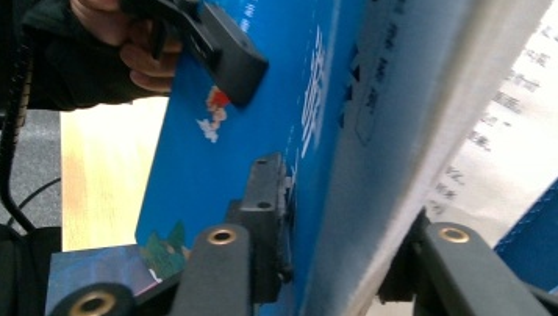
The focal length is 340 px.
range to point (279, 97): 15 centimeters
range to point (214, 288): 5 centimeters
range to point (264, 290): 8 centimeters
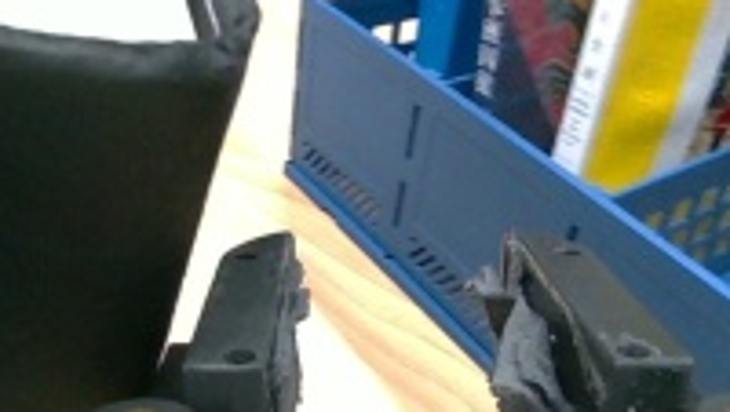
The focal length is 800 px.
range to point (392, 96): 32 centimeters
range to point (341, 260): 35 centimeters
range to point (217, 359): 8 centimeters
